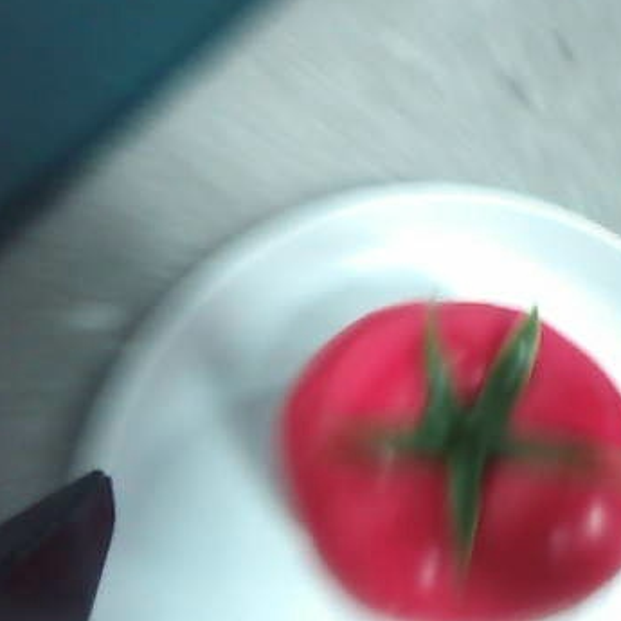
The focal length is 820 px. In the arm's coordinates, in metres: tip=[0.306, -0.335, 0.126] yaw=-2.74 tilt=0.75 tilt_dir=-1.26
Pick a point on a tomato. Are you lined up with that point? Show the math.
Tomato: at (468, 465)
Spot straight below the gripper: (386, 523)
Gap right in the image: about 0.016 m
Gap up in the image: about 0.010 m
Image right, in the arm's axes = (cos(yaw), sin(yaw)) = (cos(-2.74), sin(-2.74)) = (-0.920, -0.391)
Image up, in the arm's axes = (-sin(yaw), cos(yaw)) = (0.391, -0.920)
Move = gap right * image right + gap up * image up = 0.016 * (-0.920, -0.391) + 0.010 * (0.391, -0.920) = (-0.011, -0.015) m
Goal = tip + move = (0.306, -0.335) + (-0.011, -0.015) = (0.295, -0.350) m
Distance to move = sqrt((-0.011)^2 + (-0.015)^2) = 0.019 m
Lined up (within 0.02 m)? 0.019 < 0.02, so yes
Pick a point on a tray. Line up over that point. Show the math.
Tray: at (9, 60)
Spot straight below the gripper: (386, 523)
Gap right in the image: about -0.108 m
Gap up in the image: about 0.136 m
Image right, in the arm's axes = (cos(yaw), sin(yaw)) = (cos(-2.74), sin(-2.74)) = (-0.920, -0.391)
Image up, in the arm's axes = (-sin(yaw), cos(yaw)) = (0.391, -0.920)
Move = gap right * image right + gap up * image up = -0.108 * (-0.920, -0.391) + 0.136 * (0.391, -0.920) = (0.153, -0.083) m
Goal = tip + move = (0.306, -0.335) + (0.153, -0.083) = (0.459, -0.418) m
Distance to move = sqrt(0.153^2 + (-0.083)^2) = 0.174 m
Lined up already (within 0.02 m)? 0.174 >= 0.02, so no
